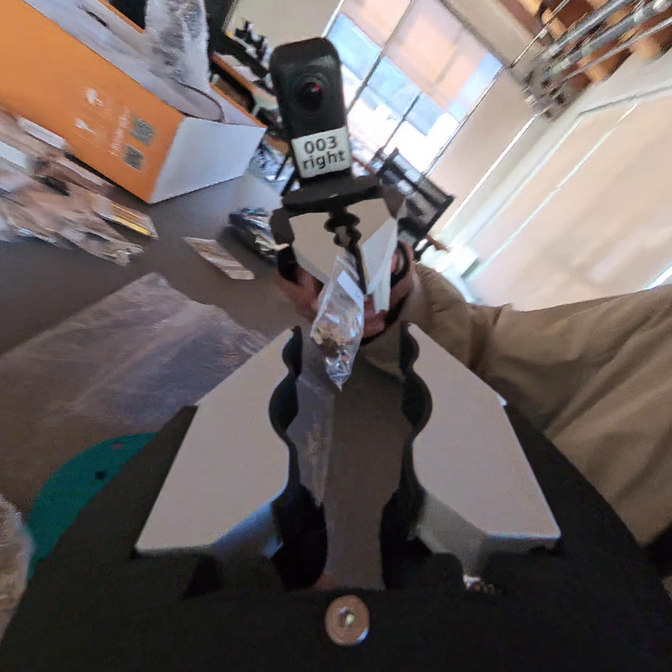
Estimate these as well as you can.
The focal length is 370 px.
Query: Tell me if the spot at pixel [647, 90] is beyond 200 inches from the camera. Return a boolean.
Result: false
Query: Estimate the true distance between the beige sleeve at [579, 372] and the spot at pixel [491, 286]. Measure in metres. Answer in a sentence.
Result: Taking depth into account, the beige sleeve at [579, 372] and the spot at pixel [491, 286] are 4.033 metres apart.
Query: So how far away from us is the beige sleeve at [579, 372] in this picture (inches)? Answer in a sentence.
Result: The camera sees the beige sleeve at [579, 372] at a depth of 14.7 inches.
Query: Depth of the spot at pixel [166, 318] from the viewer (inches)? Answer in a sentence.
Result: The spot at pixel [166, 318] is at a depth of 10.4 inches.
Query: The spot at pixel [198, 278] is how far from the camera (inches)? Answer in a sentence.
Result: Measured from the camera, the spot at pixel [198, 278] is 12.9 inches away.
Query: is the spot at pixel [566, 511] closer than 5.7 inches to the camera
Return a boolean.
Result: true
